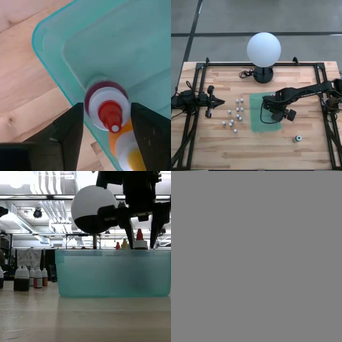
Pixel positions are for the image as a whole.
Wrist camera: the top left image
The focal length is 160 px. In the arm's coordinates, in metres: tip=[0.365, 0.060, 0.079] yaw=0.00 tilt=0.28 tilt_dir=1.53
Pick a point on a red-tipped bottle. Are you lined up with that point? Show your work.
Red-tipped bottle: at (106, 107)
Going straight down, the gripper lands at: (110, 111)
Error right in the picture ≈ -0.004 m
Error up in the picture ≈ 0.007 m
Picture right, in the arm's axes = (cos(yaw), sin(yaw)) = (cos(0.00), sin(0.00)) = (1.000, 0.000)
Picture up, in the arm's axes = (-sin(yaw), cos(yaw)) = (0.000, 1.000)
Move = error right × picture right + error up × picture up = -0.004 × (1.000, 0.000) + 0.007 × (0.000, 1.000) = (-0.004, 0.007) m
Target = tip + move = (0.365, 0.060) + (-0.004, 0.007) = (0.361, 0.067) m
Length of the move = √((-0.004)² + 0.007²) = 0.008 m
Lined up (within 0.02 m)? 0.008 < 0.02, so yes
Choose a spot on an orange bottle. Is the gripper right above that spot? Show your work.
Orange bottle: at (127, 147)
Going straight down, the gripper lands at: (110, 111)
Error right in the picture ≈ 0.011 m
Error up in the picture ≈ -0.023 m
Picture right, in the arm's axes = (cos(yaw), sin(yaw)) = (cos(0.00), sin(0.00)) = (1.000, 0.000)
Picture up, in the arm's axes = (-sin(yaw), cos(yaw)) = (0.000, 1.000)
Move = error right × picture right + error up × picture up = 0.011 × (1.000, 0.000) + (-0.023) × (0.000, 1.000) = (0.011, -0.023) m
Target = tip + move = (0.365, 0.060) + (0.011, -0.023) = (0.376, 0.037) m
Length of the move = √(0.011² + (-0.023)²) = 0.025 m
Lined up (within 0.02 m)? 0.025 ≥ 0.02, so no
